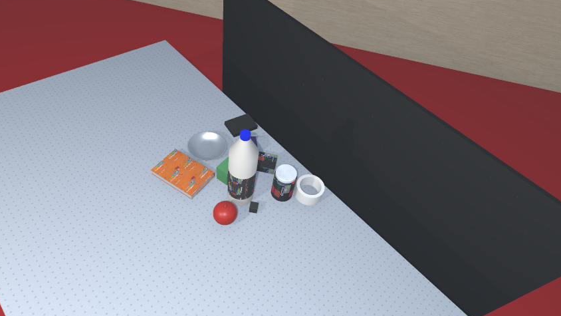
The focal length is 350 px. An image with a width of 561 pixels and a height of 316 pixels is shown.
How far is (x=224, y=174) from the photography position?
1195 millimetres

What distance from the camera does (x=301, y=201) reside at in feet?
4.008

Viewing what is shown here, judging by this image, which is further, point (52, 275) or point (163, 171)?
point (163, 171)

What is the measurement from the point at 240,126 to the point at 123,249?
610mm

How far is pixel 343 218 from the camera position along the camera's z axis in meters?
1.209

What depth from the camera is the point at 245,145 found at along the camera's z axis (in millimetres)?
987

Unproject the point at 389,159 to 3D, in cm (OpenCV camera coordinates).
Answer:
(45.8, 0.8, 147.9)

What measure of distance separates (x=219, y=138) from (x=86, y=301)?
66.7cm

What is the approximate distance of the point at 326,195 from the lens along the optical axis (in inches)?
49.68

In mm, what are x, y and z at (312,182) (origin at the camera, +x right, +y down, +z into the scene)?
(114, 88, 1265)

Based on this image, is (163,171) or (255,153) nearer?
(255,153)

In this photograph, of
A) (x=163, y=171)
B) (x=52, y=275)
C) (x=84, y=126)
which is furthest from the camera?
(x=84, y=126)

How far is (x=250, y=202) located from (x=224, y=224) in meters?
0.118

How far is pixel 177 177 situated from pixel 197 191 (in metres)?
0.087

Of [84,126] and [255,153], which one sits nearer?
[255,153]

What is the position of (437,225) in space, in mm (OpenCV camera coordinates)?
(649, 277, 1447)

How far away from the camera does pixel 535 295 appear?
2047 millimetres

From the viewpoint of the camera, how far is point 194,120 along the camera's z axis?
4.619 ft

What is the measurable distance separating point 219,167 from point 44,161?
1.926 ft

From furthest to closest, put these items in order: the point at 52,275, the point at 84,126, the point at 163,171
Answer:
the point at 84,126 > the point at 163,171 > the point at 52,275

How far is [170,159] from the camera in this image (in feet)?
4.082

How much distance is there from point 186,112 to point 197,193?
1.306 feet

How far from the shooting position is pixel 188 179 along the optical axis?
120.0 cm
